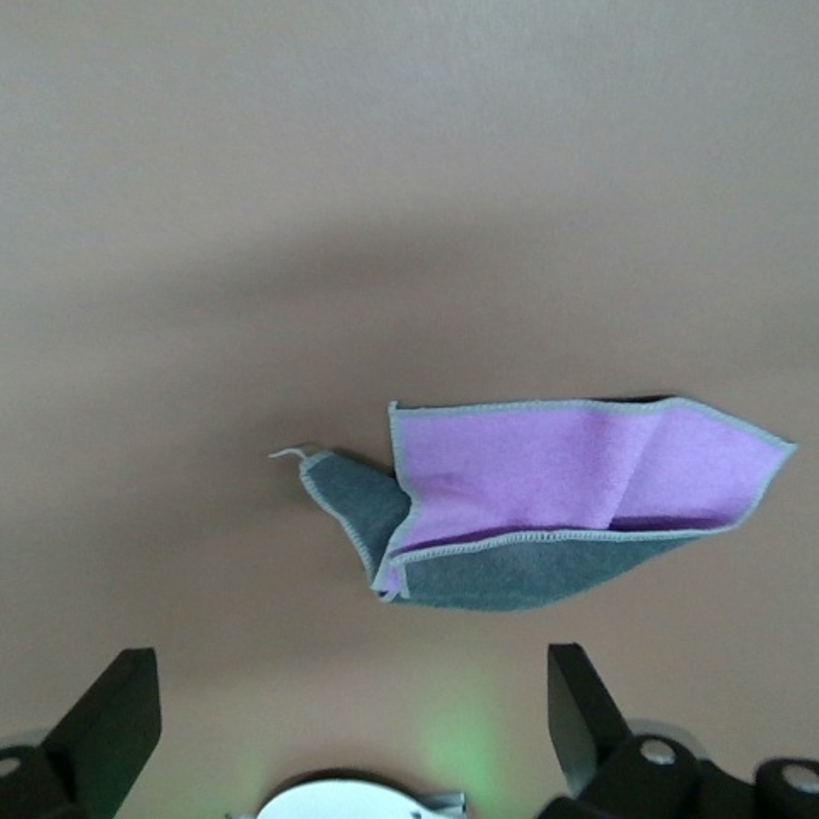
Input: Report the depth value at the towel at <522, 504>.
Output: 15 inches.
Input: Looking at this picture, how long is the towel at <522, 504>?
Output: 10 inches.
